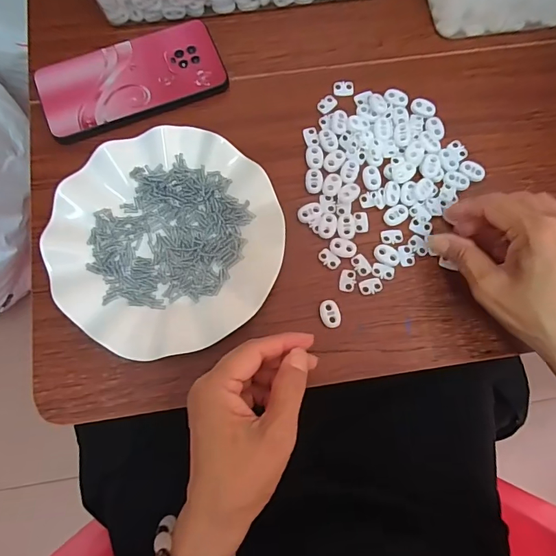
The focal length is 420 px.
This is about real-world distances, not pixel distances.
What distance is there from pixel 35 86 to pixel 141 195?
0.148 m

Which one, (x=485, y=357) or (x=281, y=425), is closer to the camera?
(x=281, y=425)

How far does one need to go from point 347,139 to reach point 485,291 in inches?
7.01

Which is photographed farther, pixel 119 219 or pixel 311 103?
pixel 311 103

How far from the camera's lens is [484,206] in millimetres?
311

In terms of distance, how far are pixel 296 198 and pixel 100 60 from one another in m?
0.223

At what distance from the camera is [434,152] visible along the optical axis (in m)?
0.372

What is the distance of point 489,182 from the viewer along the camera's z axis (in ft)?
1.238

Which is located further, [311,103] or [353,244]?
[311,103]

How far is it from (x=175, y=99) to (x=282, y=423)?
29.6 cm

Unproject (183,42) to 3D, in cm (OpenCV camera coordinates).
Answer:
(-8.8, -21.9, 39.2)

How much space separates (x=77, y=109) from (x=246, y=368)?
28.0 cm

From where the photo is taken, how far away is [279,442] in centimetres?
25.4

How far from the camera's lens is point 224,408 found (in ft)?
0.836

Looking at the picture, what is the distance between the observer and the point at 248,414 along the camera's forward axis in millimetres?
263

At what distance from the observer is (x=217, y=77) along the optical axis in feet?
1.272

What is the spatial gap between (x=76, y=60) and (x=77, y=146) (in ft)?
0.281

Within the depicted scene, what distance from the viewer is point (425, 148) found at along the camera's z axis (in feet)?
1.226

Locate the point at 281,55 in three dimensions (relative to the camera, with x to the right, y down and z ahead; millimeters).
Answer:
(4, -217, 410)

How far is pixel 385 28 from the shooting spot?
1.345 ft

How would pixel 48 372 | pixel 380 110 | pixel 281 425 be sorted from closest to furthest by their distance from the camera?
pixel 281 425 → pixel 48 372 → pixel 380 110

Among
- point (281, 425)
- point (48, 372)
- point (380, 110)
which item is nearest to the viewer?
point (281, 425)

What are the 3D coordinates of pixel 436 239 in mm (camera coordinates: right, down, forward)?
(127, -30, 337)
